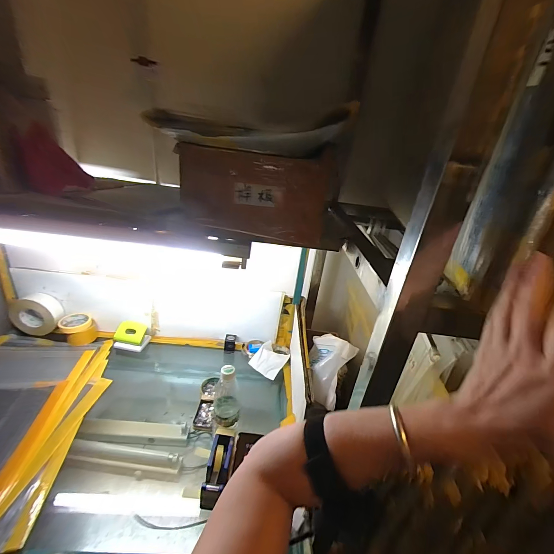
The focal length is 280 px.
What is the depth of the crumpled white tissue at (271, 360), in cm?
101.2
